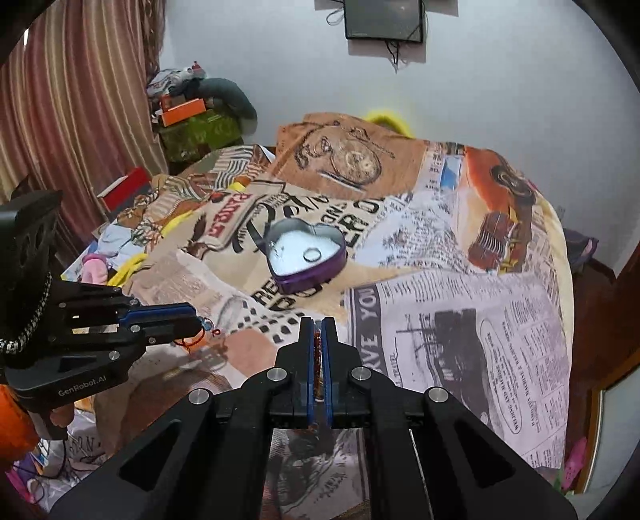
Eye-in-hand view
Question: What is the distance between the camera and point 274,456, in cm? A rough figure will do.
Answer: 12 centimeters

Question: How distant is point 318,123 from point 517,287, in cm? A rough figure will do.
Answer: 59 centimeters

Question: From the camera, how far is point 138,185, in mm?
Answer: 957 millimeters

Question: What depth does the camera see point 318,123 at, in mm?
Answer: 582 millimeters

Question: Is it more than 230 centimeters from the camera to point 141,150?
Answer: no

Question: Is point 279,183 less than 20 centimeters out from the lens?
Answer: no

